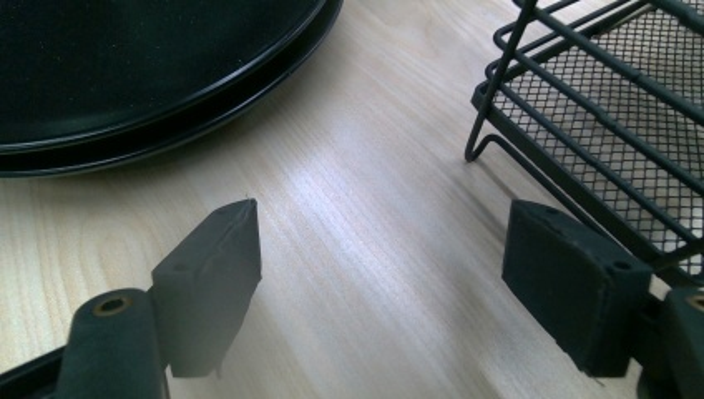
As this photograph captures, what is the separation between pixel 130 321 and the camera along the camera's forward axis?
5.0cm

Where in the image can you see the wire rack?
(598,107)

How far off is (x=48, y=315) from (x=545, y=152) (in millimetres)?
164

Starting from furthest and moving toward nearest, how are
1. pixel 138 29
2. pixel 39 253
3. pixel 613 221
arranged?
1. pixel 138 29
2. pixel 39 253
3. pixel 613 221

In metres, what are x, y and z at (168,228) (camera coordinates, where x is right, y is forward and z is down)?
(-0.067, 0.132, 0.011)

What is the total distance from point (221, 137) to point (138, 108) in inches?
1.50

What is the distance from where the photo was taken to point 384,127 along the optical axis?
15.4cm

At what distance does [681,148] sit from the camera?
0.148m

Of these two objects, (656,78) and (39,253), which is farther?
(656,78)

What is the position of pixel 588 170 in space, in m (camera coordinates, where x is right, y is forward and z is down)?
(0.095, 0.143, -0.011)

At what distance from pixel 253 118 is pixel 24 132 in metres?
0.076

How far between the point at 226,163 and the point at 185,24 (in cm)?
7.2

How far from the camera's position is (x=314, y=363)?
109 millimetres

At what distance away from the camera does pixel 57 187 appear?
140 mm

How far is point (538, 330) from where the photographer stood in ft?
0.374

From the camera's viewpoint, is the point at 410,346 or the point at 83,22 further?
the point at 83,22

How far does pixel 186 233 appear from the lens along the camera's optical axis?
0.428 ft

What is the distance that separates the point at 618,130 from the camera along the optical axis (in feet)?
0.242
